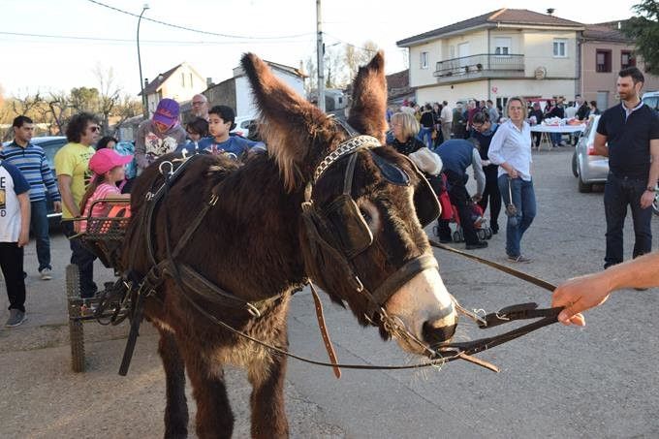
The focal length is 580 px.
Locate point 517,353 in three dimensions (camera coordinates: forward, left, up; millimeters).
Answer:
(4887, -1584, -1130)

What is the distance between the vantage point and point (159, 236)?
319 centimetres

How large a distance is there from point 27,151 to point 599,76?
170ft

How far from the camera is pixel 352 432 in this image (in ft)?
12.1

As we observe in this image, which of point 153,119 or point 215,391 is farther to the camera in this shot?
point 153,119

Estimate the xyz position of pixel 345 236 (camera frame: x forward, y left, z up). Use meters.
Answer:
(2.14, -0.06, -0.06)

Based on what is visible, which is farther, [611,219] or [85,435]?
[611,219]

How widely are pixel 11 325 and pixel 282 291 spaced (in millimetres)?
4670

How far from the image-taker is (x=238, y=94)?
1751 inches

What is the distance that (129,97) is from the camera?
189 ft

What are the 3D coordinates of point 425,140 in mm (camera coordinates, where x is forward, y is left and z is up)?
(22531, -3756, 3095)

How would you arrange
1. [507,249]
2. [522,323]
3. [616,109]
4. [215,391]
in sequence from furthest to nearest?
1. [507,249]
2. [616,109]
3. [522,323]
4. [215,391]

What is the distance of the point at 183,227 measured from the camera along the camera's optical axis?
2980 millimetres

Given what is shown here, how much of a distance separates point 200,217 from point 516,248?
597cm

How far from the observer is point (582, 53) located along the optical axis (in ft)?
163

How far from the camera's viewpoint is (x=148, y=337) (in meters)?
5.65

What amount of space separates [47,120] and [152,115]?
4345 centimetres

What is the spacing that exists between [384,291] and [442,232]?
7.66 metres

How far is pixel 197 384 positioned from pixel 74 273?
109 inches

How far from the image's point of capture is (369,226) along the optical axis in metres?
2.09

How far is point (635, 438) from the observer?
3.47 m

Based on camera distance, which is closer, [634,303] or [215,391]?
[215,391]

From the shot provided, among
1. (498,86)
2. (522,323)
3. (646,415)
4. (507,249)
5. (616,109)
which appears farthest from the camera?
(498,86)
